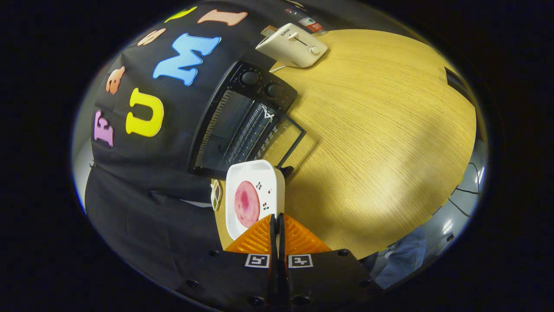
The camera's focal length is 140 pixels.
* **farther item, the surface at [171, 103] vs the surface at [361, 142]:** the surface at [171, 103]
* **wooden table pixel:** [381, 138]
